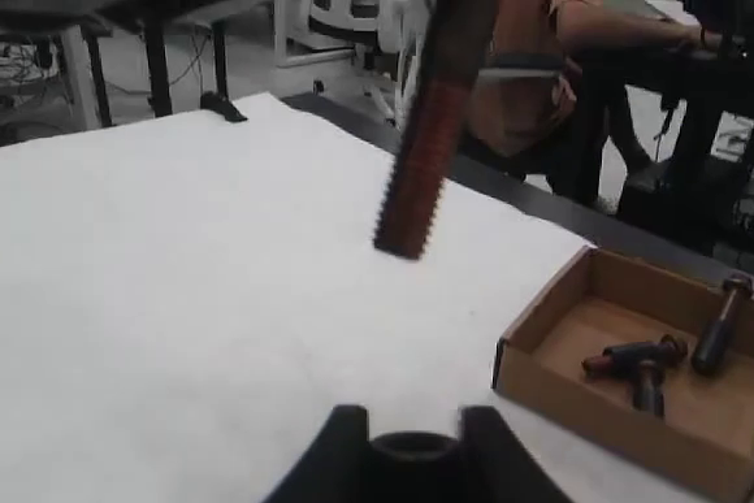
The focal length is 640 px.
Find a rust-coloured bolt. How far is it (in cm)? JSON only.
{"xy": [715, 341], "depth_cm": 43.4}
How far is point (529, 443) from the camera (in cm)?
37.1
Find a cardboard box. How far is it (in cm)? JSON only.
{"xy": [752, 393], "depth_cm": 42.6}
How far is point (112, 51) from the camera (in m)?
3.269
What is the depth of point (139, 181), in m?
0.615
